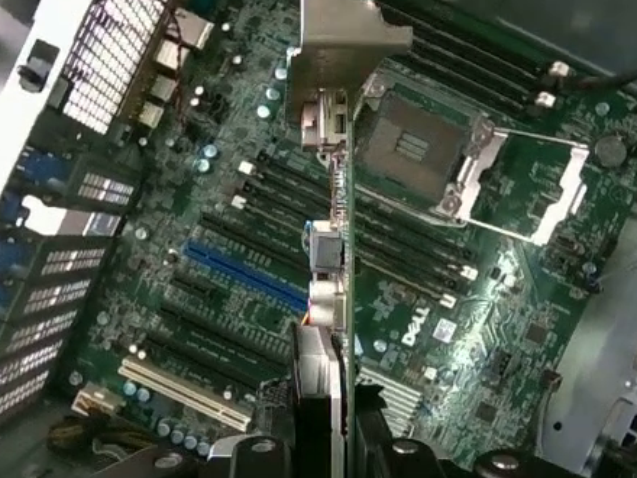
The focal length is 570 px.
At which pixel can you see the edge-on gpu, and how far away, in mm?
(326, 296), 157 mm

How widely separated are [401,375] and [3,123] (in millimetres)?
265

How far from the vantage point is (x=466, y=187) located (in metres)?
0.35

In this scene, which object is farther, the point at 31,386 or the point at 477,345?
the point at 477,345

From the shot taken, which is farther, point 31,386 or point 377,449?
point 31,386

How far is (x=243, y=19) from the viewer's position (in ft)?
1.17

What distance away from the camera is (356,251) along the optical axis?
0.36m

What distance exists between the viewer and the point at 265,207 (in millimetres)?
353

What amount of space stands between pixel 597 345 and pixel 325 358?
30.1 cm

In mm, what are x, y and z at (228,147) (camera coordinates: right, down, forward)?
(-57, -58, 356)

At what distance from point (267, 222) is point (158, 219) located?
2.69 inches

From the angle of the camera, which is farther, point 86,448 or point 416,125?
point 416,125

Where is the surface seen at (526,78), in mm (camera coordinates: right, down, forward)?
(129, -100, 361)

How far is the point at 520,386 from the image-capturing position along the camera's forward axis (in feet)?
1.20

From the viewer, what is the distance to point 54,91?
20.8cm

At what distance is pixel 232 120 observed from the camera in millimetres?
356

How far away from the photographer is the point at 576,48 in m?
0.35

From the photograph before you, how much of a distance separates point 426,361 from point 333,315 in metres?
0.23
